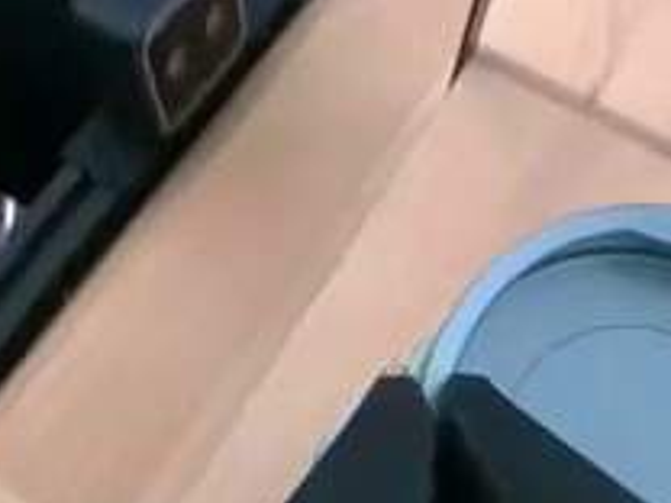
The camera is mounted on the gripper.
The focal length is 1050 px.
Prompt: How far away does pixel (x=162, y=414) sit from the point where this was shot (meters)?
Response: Its depth is about 0.28m.

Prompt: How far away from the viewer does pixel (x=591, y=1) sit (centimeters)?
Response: Maybe 35cm.

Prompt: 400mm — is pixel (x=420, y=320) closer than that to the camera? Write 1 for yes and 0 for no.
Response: 1

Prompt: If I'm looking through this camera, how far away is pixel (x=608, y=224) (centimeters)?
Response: About 12cm.

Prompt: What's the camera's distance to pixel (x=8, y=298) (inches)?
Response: Maybe 12in.

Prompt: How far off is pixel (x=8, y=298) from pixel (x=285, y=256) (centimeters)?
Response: 8cm or so.

